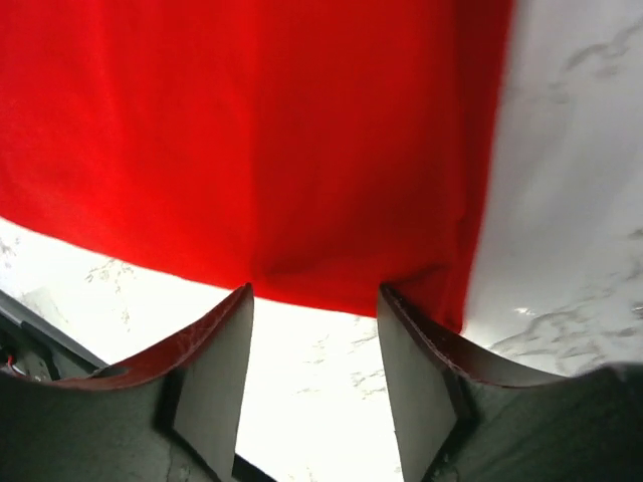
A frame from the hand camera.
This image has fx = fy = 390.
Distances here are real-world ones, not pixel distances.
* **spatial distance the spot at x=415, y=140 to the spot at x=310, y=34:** 4.4 centimeters.
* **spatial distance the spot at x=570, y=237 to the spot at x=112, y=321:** 30.3 centimeters.
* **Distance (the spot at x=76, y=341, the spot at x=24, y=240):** 10.5 centimeters.
